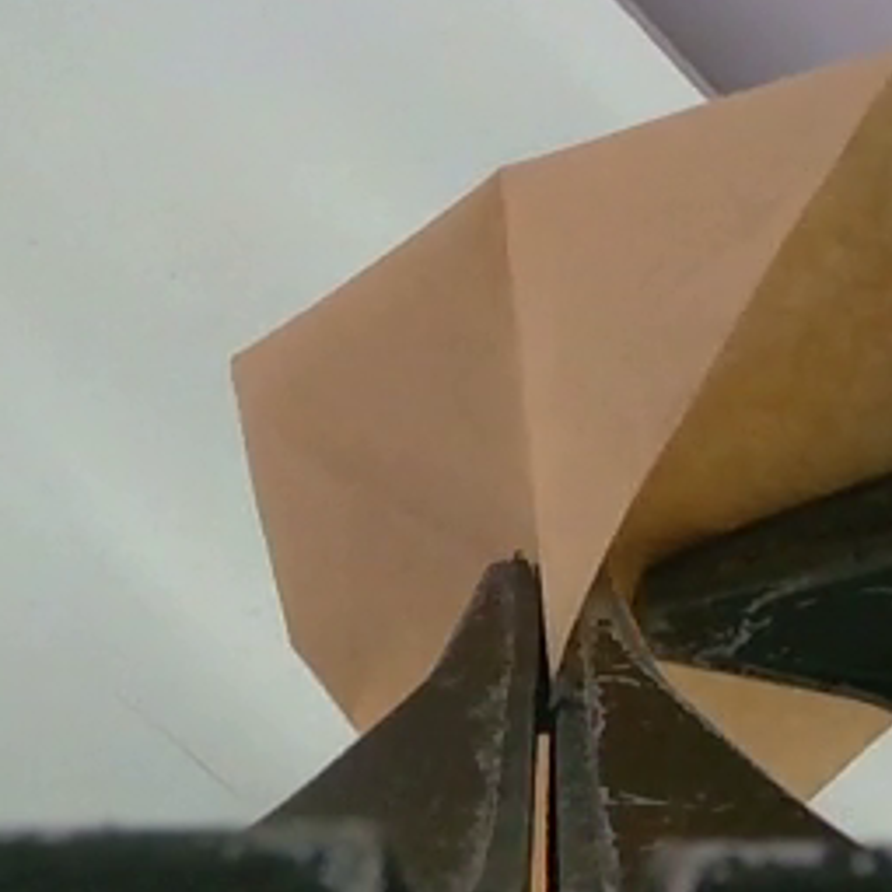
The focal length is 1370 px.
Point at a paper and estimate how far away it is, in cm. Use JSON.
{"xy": [732, 309], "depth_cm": 13.1}
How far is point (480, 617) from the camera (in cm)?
12.9
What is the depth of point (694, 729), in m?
0.098
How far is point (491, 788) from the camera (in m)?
0.088
